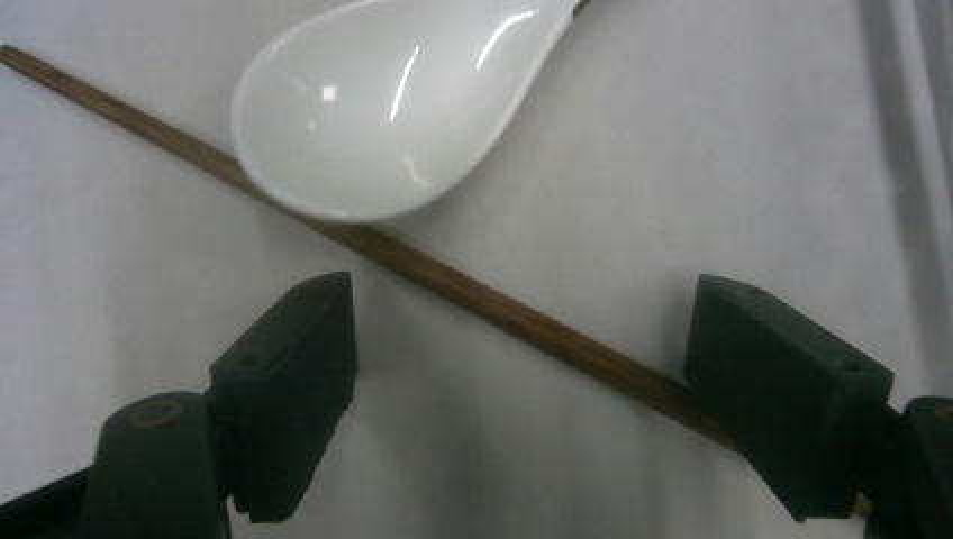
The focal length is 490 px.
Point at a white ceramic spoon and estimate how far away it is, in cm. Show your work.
Position in the image: (383, 90)
Edge pixels: (232, 111), (513, 111)
Size in the image = 513 - 232 = 281 px
Real size ≈ 5.1 cm
Depth = focal length · real size / size in the image = 490 · 5.1 / 281 = 8.9 cm
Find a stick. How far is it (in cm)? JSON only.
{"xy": [524, 322], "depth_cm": 10.4}
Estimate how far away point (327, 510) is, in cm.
10.3
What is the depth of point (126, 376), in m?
0.10
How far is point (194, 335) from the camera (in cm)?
10.5
